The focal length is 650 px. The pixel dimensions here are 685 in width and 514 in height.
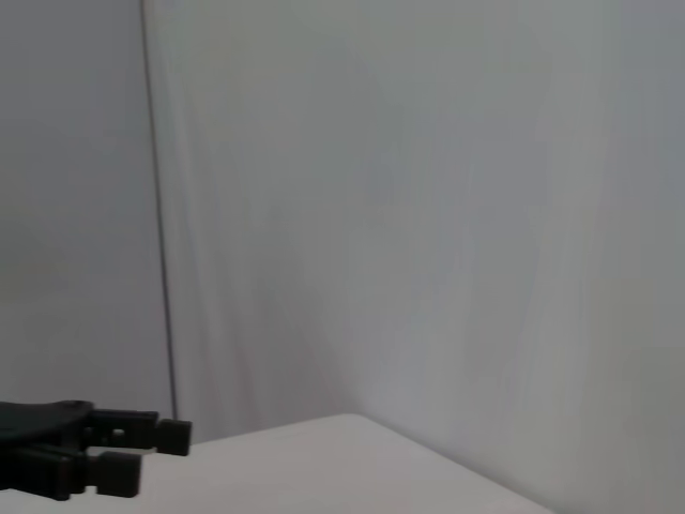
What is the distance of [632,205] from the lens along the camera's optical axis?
0.46 meters

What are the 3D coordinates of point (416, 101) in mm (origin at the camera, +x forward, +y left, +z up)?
(608, -63, 147)

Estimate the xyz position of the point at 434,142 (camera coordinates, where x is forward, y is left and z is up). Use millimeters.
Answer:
(597, -77, 106)

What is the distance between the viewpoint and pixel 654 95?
1.434 ft

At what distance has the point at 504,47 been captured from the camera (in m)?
0.53

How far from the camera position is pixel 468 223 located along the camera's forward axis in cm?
57.5

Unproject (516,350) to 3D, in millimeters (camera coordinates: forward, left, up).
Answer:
(550, -141, -78)

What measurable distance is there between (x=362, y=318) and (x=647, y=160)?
0.35 metres

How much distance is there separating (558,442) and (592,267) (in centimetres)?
14.7

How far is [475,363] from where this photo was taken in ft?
1.93

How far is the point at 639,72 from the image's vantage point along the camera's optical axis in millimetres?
444

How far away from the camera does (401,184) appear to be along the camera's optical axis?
63.5cm

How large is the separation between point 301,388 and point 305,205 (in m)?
0.23

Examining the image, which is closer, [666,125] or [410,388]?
[666,125]

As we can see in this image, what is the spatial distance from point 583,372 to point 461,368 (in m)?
0.13

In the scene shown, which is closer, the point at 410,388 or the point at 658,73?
the point at 658,73

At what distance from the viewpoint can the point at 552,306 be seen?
1.697 ft

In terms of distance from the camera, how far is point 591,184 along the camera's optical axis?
1.576 ft

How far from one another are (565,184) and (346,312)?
306mm

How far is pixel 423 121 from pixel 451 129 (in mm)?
35
